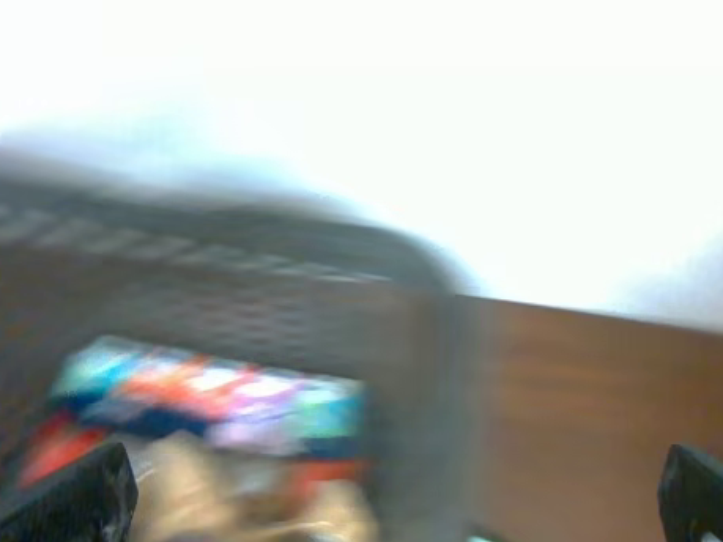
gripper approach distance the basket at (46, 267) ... 30.4 centimeters
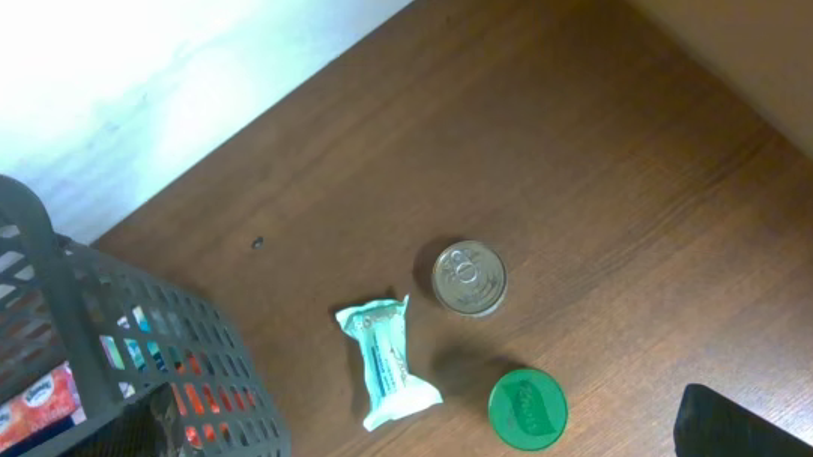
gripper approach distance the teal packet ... 27.9 centimeters
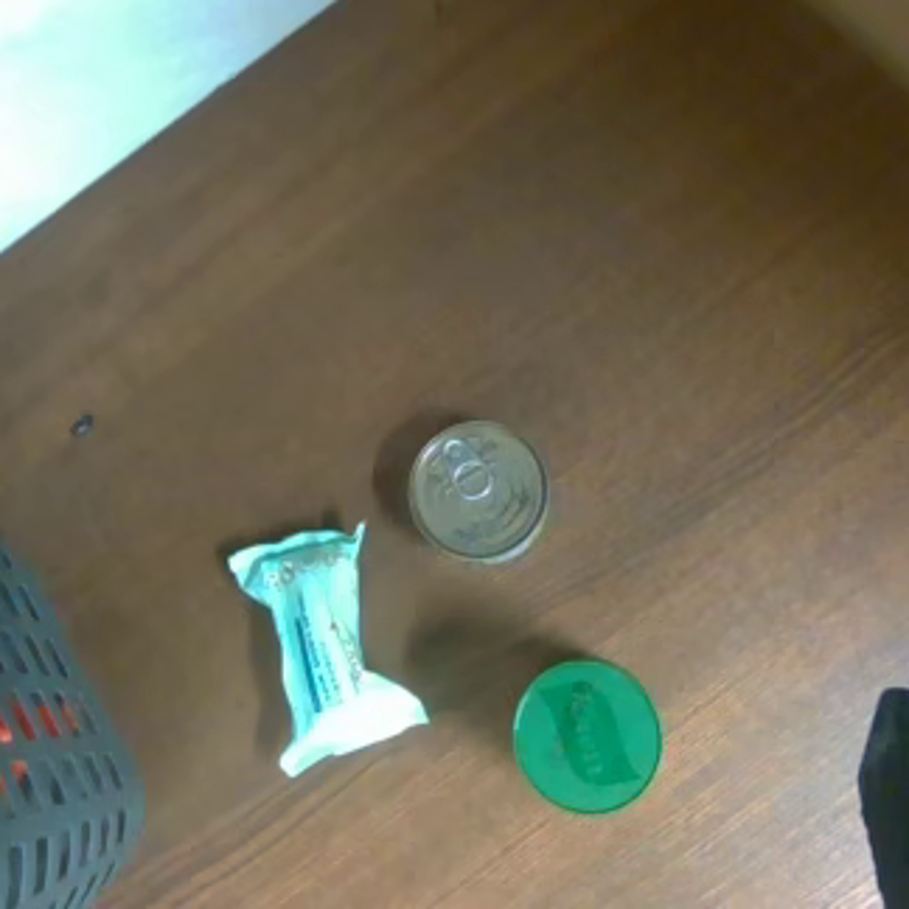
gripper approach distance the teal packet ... 27.9 centimeters
